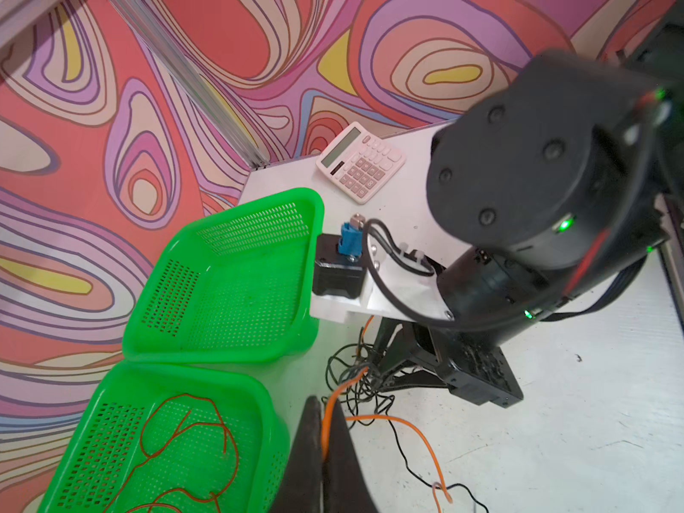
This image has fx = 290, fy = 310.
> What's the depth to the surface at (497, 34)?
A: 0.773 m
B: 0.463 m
B
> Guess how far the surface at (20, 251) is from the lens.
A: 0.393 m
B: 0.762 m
A
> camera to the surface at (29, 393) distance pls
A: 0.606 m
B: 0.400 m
B
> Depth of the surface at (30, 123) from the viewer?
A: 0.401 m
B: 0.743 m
A
